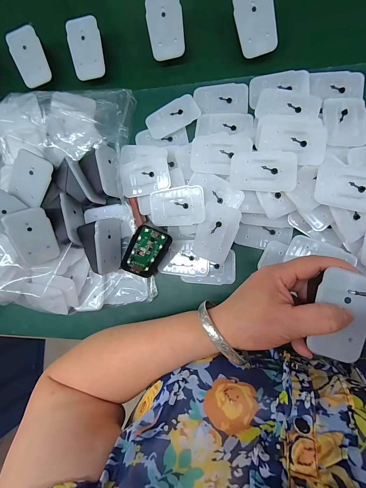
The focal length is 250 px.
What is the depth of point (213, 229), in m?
0.29
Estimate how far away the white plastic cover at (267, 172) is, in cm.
27.7
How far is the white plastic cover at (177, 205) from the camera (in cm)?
30.2
